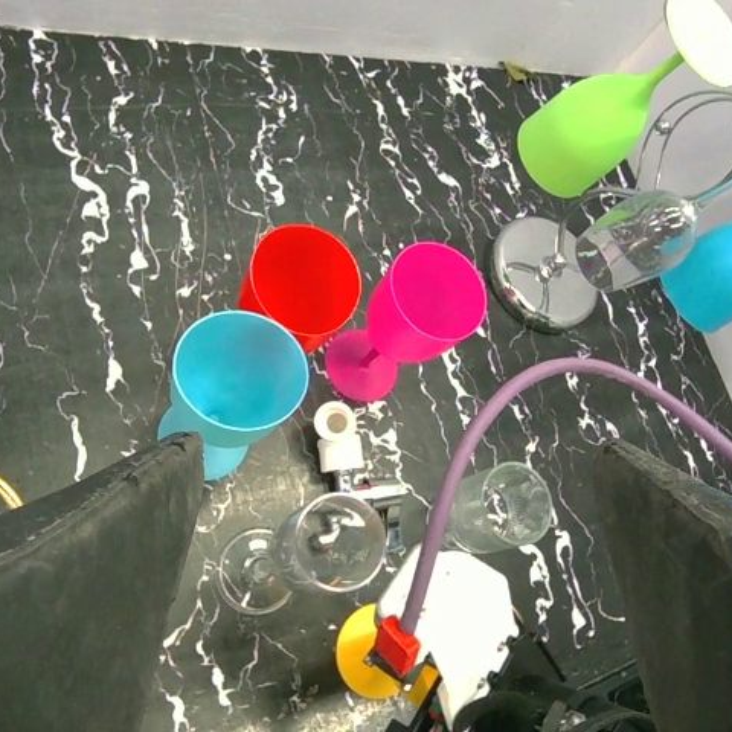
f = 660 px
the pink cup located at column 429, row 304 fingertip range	418 mm
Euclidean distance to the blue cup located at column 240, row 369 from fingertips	347 mm
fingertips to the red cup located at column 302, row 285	383 mm
